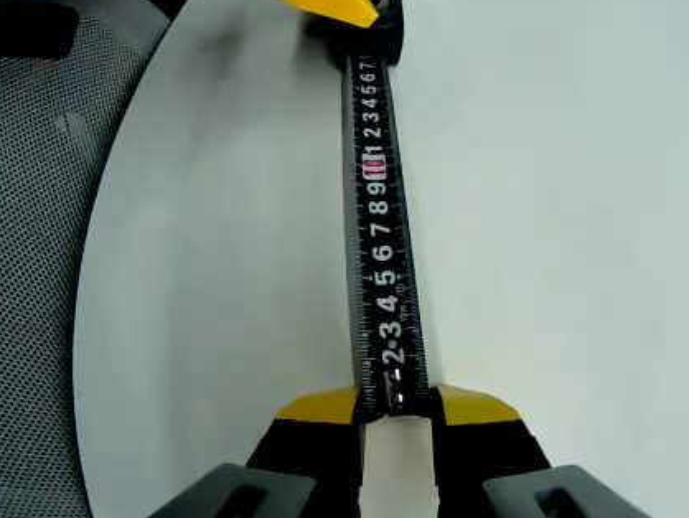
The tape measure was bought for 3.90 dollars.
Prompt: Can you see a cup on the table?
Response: No, there's no cup.

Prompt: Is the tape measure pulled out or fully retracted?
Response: The tape measure is pulled out.

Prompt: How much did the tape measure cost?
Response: 3.90 dollars

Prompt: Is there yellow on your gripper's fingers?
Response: Yes, near the tips.

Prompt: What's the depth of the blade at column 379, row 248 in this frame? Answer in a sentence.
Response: The camera is 13.5 cm from the blade at column 379, row 248.

